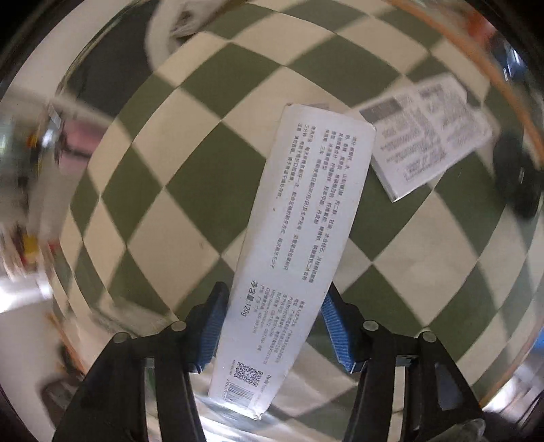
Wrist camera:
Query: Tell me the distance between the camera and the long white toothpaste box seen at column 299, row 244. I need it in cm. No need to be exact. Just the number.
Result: 9
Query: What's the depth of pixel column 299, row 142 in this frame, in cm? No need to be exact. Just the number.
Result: 9
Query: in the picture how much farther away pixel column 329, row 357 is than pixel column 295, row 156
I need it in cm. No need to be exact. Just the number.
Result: 6
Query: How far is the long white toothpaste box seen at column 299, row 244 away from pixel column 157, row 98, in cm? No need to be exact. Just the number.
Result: 23
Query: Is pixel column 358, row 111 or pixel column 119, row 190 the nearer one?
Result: pixel column 358, row 111
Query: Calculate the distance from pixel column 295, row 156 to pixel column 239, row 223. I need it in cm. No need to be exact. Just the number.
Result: 8
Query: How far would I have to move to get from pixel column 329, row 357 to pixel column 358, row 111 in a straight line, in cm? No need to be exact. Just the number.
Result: 20
